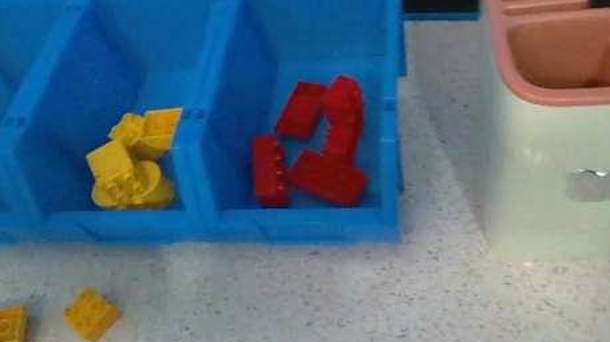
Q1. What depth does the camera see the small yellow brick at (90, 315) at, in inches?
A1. About 16.6in

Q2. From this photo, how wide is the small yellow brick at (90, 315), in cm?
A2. About 3.5cm

